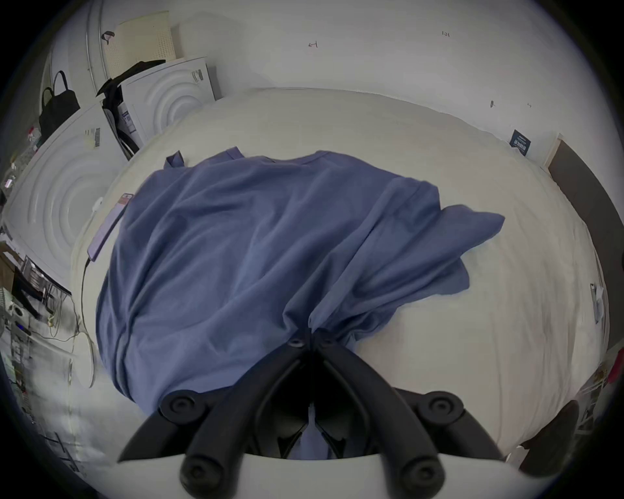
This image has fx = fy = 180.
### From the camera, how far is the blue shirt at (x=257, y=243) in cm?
18.2cm

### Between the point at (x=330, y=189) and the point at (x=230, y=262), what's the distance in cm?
13.4cm

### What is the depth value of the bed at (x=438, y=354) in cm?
13.0cm

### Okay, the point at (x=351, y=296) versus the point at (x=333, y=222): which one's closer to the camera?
the point at (x=351, y=296)

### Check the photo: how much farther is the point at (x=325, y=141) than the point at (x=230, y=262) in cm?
15.2cm

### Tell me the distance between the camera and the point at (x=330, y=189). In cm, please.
19.7cm

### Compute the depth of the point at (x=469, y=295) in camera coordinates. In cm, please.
15.4cm

